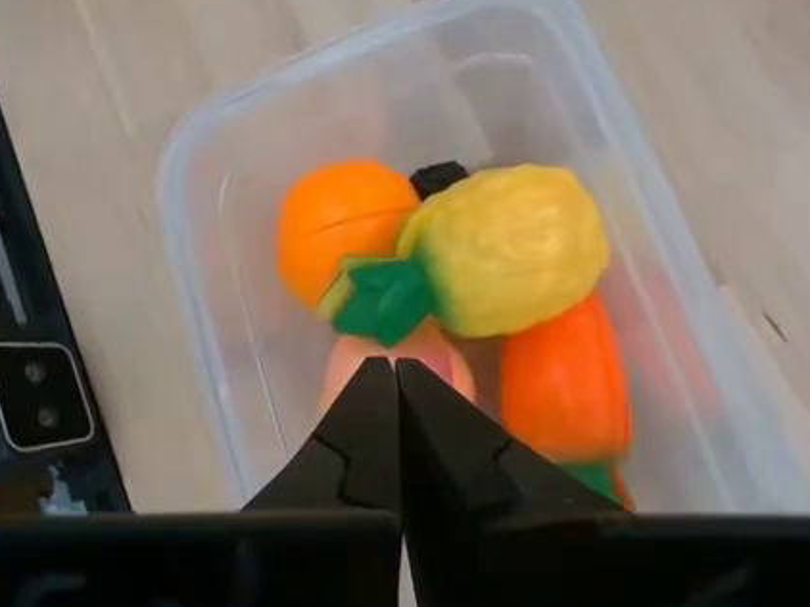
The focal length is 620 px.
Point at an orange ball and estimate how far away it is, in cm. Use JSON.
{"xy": [333, 225], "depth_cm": 19.6}
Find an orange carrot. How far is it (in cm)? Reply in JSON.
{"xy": [561, 379], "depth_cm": 18.2}
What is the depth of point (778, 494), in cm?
19.9
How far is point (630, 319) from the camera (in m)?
0.22
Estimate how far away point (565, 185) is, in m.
0.17
